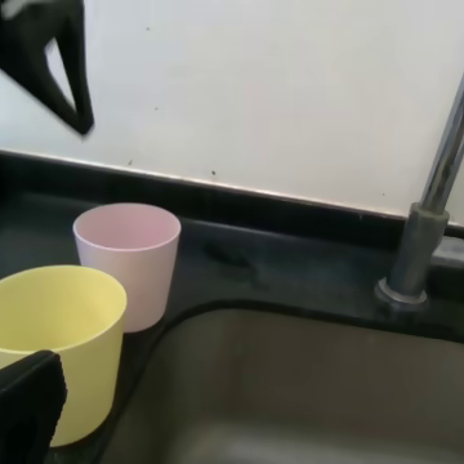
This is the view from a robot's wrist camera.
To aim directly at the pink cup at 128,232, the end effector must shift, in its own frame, down.
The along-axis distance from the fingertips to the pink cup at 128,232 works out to 23.2 cm.
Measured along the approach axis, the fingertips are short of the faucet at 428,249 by 27.5 cm.
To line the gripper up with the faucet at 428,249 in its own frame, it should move 14.5 cm right and 12.1 cm down.
